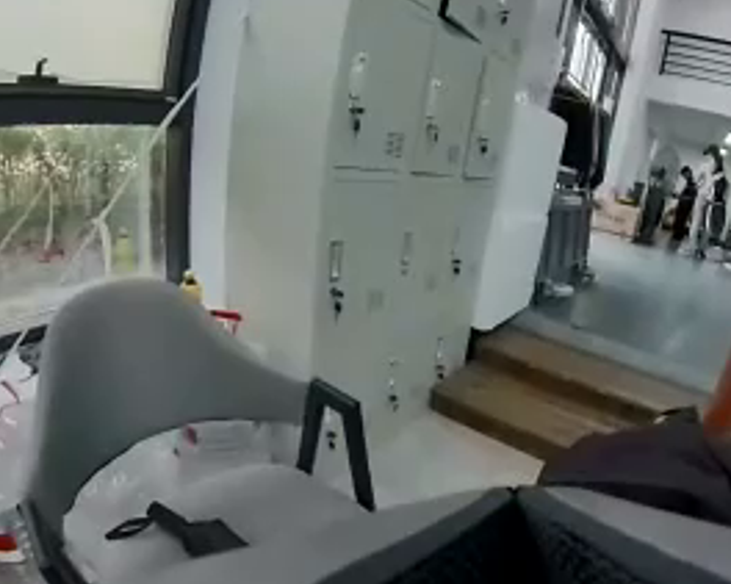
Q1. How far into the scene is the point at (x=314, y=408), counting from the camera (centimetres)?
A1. about 77.7 cm

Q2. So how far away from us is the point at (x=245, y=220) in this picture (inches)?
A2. about 47.6 in

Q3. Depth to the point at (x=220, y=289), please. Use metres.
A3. about 1.388 m

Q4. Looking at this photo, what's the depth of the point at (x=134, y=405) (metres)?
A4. about 0.719 m

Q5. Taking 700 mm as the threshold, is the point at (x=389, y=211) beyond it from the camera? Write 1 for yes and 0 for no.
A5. 1

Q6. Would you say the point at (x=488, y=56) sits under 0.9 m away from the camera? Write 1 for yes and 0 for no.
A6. 0

